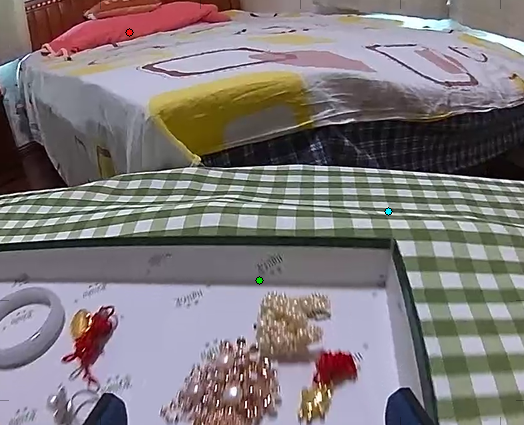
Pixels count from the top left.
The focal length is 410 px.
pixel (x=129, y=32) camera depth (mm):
1816
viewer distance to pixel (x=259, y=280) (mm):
261
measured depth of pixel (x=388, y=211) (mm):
368
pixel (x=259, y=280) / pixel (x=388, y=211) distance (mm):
168
